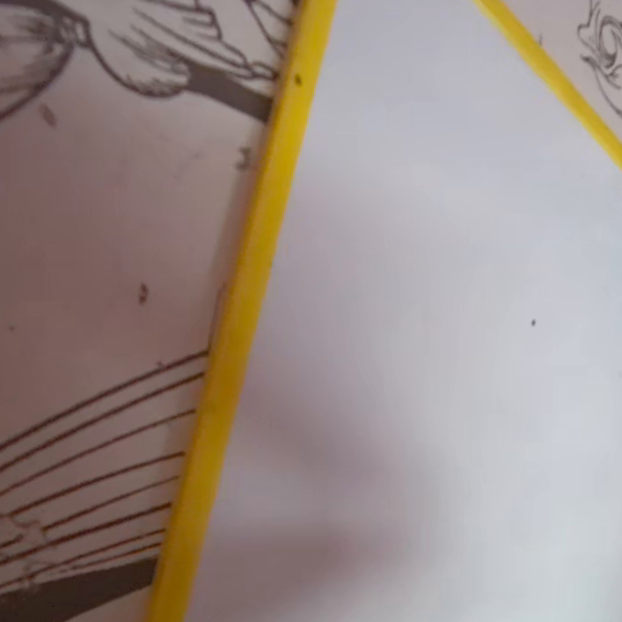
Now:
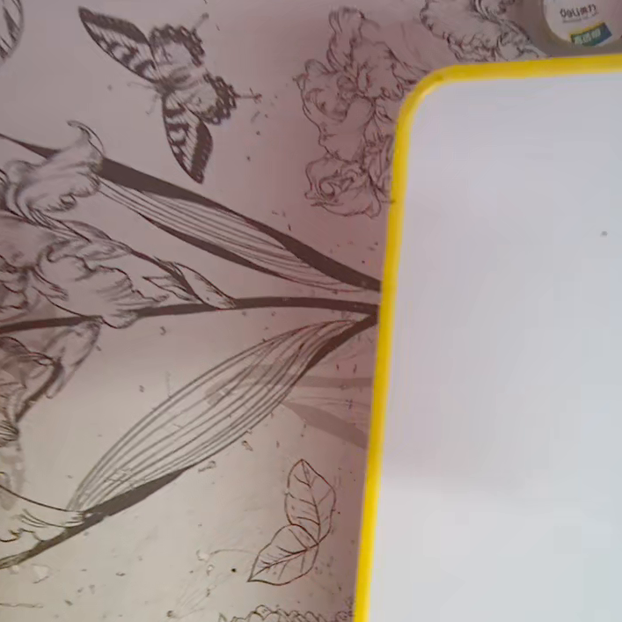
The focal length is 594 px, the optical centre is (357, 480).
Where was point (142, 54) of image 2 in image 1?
out of view
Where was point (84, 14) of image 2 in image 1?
out of view
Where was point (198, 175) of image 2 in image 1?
out of view
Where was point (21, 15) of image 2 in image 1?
out of view
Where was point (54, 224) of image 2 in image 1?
out of view
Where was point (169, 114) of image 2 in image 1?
out of view
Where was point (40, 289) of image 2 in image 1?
out of view
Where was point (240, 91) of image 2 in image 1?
out of view
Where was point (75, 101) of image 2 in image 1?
out of view
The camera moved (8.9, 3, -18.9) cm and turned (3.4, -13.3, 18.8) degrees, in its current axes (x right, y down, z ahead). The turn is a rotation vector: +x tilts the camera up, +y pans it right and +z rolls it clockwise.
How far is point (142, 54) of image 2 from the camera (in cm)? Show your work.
In image 1: out of view, so can't triangulate
Depth ≈ 31.5 cm
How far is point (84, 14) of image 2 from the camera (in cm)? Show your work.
In image 1: out of view, so can't triangulate
Depth ≈ 30.6 cm
